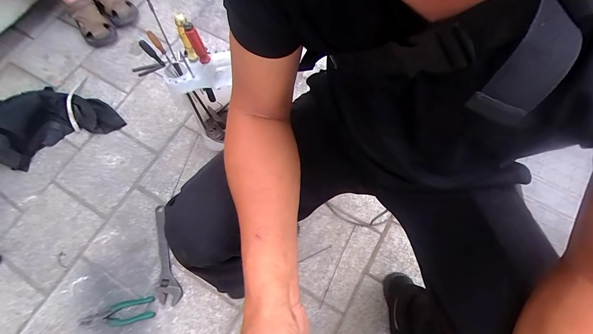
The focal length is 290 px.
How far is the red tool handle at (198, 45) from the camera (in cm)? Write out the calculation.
Opposite edges: (186, 22), (207, 63)
Real size across the line of sight ~ 10.0 cm
Size in the image = sqrt((207 - 186)**2 + (63 - 22)**2) = 46 px
Depth = focal length * real size / size in the image = 290 * 10.0 / 46 = 63.0 cm
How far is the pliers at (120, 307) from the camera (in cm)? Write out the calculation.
Opposite edges: (81, 320), (153, 301)
Real size across the line of sight ~ 21.0 cm
Size in the image = sqrt((153 - 81)**2 + (320 - 301)**2) = 74 px
Depth = focal length * real size / size in the image = 290 * 21.0 / 74 = 82.3 cm
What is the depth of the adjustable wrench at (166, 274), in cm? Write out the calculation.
Opposite edges: (162, 205), (164, 304)
Real size across the line of sight ~ 29.9 cm
Size in the image = sqrt((164 - 162)**2 + (304 - 205)**2) = 99 px
Depth = focal length * real size / size in the image = 290 * 29.9 / 99 = 87.6 cm
